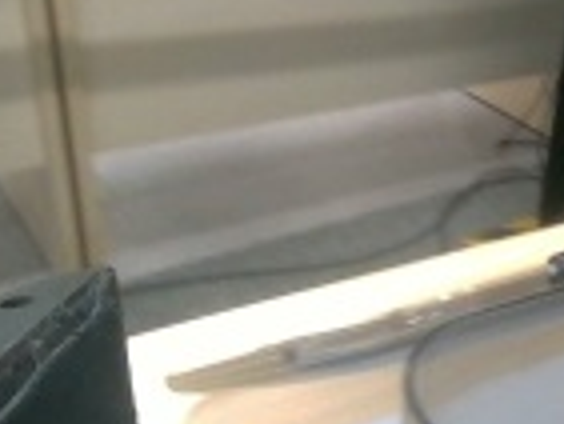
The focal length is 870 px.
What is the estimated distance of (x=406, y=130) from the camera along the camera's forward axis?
2102 millimetres

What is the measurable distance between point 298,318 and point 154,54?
3.559 ft

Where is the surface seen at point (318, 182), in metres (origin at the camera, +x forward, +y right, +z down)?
(1.875, 0.084, -0.063)

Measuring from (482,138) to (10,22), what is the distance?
116.9cm

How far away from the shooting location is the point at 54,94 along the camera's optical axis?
1.335 metres

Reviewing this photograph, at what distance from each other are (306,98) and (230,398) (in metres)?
1.269

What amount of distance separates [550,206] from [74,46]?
79.5 cm

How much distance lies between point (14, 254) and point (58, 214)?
218 millimetres

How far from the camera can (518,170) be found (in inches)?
76.67

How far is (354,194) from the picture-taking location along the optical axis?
72.28 inches

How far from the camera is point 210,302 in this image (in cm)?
150.4

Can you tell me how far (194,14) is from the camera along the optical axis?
137.7 centimetres

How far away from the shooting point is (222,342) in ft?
1.108

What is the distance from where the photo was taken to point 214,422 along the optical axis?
0.275 meters

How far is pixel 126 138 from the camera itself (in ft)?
4.693

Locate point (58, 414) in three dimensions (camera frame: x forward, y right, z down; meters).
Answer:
(0.082, -0.019, 0.018)

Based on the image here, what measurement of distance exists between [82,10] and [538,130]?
3.844 ft

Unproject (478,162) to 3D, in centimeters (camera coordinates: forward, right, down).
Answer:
(198.7, 46.0, -11.7)
